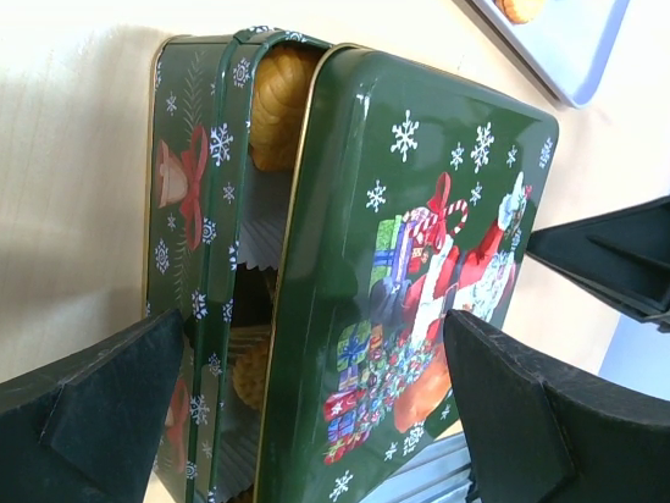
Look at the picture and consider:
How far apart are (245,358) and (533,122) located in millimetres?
152

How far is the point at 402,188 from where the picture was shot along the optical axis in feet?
0.473

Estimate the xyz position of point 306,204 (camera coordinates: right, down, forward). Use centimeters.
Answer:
(-0.8, -1.3, 13.0)

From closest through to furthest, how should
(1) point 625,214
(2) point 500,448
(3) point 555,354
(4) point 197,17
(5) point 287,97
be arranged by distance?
(2) point 500,448
(5) point 287,97
(4) point 197,17
(1) point 625,214
(3) point 555,354

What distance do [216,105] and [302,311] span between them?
60 mm

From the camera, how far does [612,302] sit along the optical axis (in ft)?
0.943

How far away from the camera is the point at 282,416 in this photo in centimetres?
14.7

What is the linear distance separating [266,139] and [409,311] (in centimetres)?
8.0

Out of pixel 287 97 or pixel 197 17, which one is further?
pixel 197 17

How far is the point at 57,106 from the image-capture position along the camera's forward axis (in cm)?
13.5

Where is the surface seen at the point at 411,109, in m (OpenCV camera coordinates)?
(0.022, -0.040, 0.136)

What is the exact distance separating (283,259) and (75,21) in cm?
8.8

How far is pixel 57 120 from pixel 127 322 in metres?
0.071

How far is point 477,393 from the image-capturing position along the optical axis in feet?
0.387

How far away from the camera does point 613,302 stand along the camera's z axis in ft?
0.937

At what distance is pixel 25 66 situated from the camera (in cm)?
12.7

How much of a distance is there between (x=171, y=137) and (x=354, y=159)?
0.057m

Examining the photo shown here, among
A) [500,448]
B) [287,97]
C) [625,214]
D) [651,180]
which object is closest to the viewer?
[500,448]

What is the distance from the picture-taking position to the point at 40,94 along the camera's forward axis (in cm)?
13.2

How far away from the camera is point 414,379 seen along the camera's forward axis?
0.193 m

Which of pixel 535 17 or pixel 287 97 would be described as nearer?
pixel 287 97

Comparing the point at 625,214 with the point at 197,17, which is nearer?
the point at 197,17

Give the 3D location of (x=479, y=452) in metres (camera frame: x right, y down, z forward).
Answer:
(0.036, 0.050, 0.117)
